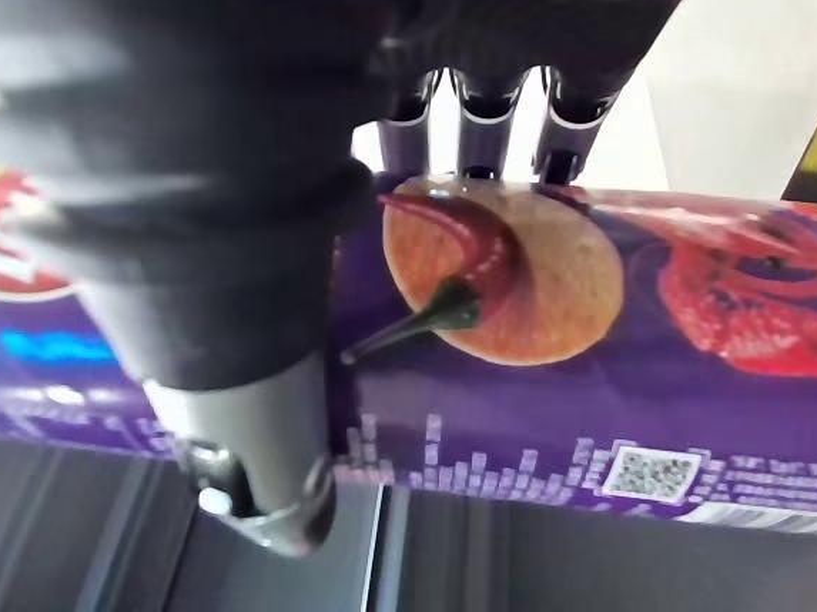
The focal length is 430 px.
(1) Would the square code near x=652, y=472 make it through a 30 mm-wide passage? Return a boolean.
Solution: True
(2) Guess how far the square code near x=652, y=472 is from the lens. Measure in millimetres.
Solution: Relative to the camera, the square code near x=652, y=472 sits at a depth of 83 mm.
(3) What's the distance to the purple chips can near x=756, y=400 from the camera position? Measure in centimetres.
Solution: The estimated depth of the purple chips can near x=756, y=400 from the camera is 8.0 cm.
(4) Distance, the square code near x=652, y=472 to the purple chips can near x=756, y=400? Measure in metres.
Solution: The purple chips can near x=756, y=400 lies at a distance from the square code near x=652, y=472 of about 0.023 m.
